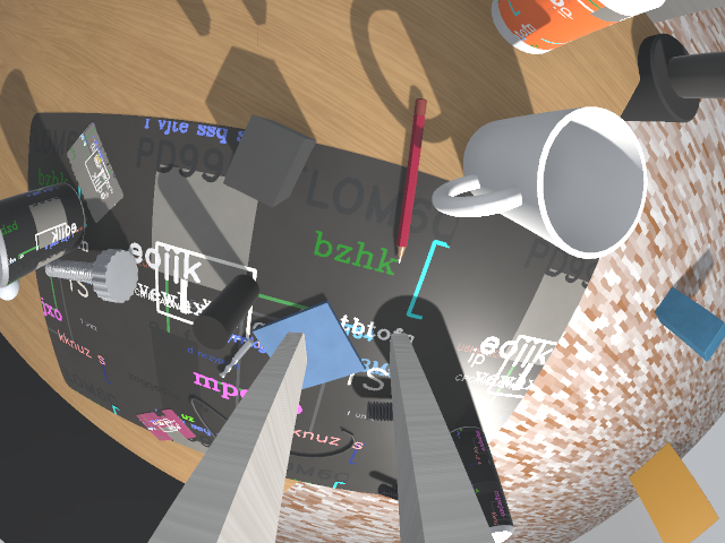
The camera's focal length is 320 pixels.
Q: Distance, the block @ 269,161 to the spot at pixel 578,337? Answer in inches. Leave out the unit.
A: 55.1
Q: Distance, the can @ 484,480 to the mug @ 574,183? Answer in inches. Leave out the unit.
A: 10.5
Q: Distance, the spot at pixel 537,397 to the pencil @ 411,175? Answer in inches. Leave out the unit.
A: 57.0
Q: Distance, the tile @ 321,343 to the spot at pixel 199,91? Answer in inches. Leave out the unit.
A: 9.1
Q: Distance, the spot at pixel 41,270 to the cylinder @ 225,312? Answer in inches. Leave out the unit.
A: 12.8
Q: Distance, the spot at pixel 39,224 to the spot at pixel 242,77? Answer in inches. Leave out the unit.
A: 8.6
